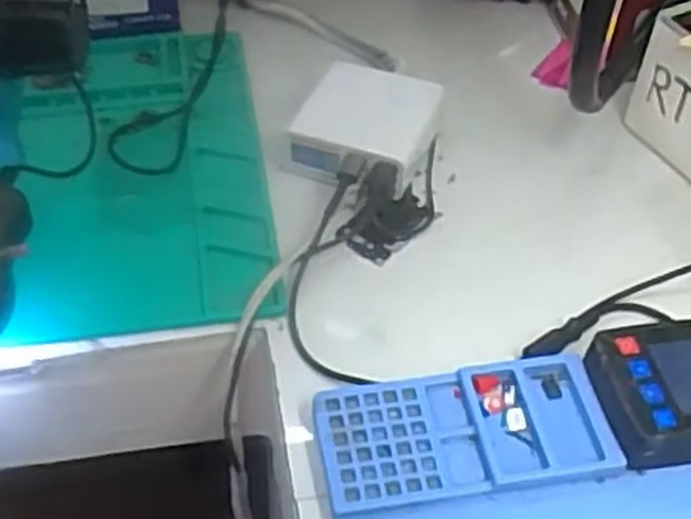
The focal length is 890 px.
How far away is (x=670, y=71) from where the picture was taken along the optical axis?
1.969 feet

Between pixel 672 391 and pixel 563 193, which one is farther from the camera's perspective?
pixel 563 193

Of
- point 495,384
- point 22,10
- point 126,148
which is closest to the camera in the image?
point 22,10

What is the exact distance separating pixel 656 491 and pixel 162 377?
285 mm

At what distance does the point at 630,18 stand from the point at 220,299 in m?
0.341

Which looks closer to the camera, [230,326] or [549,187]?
[230,326]

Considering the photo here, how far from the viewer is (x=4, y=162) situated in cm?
47.2

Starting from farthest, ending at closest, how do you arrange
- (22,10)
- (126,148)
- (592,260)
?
1. (126,148)
2. (592,260)
3. (22,10)

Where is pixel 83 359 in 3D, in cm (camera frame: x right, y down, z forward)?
(-15.4, 5.9, 51.4)

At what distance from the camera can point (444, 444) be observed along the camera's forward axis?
1.512ft

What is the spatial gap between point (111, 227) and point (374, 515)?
0.270 meters

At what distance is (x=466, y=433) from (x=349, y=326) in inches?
3.76

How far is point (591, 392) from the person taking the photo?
0.480 metres

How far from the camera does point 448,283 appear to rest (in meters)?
0.556

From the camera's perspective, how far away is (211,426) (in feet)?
1.896

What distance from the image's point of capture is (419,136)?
1.965 ft

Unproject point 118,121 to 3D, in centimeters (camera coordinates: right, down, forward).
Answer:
(-16.7, -10.2, 64.5)

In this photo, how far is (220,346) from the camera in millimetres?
524

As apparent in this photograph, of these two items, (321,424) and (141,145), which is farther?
(141,145)

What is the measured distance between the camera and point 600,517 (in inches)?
17.50

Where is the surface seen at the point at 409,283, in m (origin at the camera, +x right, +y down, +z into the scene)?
(0.039, 0.015, 0.553)

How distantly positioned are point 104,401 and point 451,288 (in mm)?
226

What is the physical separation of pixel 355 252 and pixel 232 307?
9.0cm
